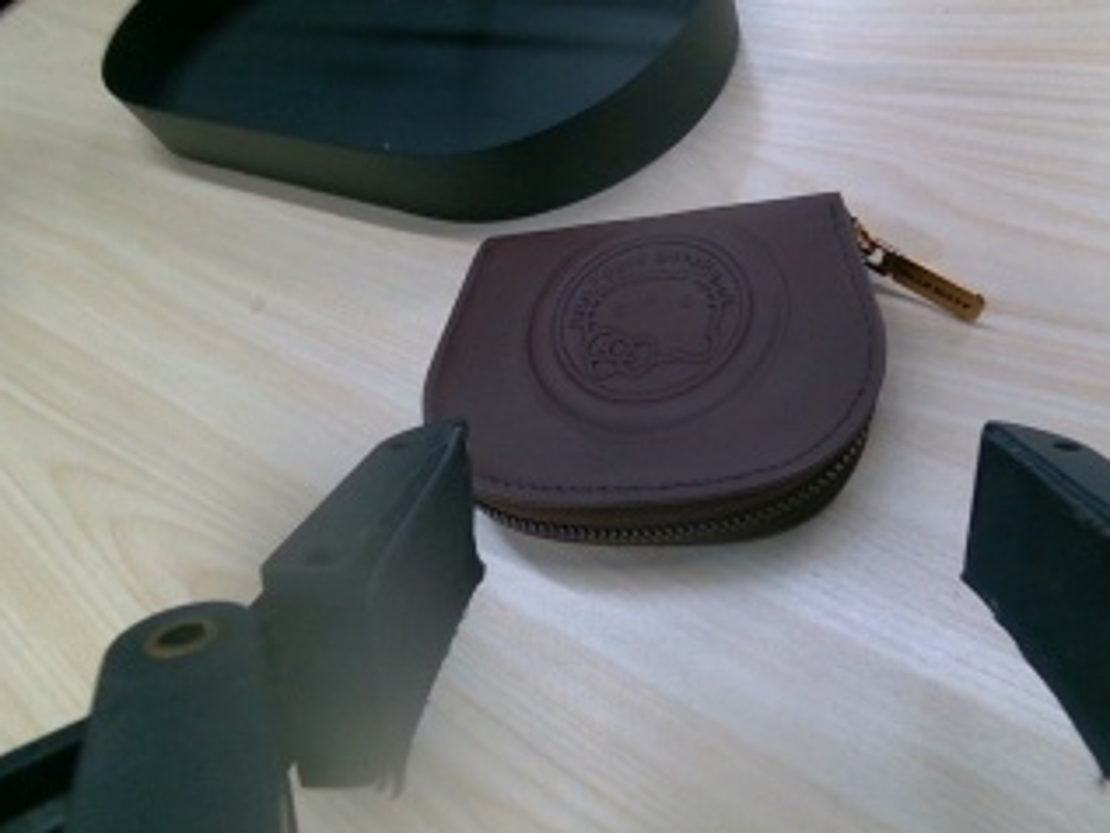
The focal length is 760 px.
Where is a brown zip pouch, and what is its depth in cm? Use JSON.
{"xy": [663, 355], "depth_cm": 17.5}
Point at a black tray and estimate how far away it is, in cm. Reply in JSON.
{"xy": [449, 110], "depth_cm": 29.0}
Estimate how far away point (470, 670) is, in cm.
17.6
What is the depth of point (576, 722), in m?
0.164
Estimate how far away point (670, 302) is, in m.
0.182
